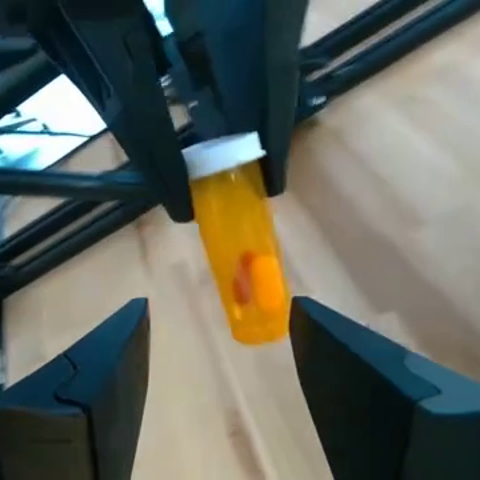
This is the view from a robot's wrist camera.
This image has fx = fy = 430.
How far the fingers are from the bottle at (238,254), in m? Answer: Approximately 0.021 meters
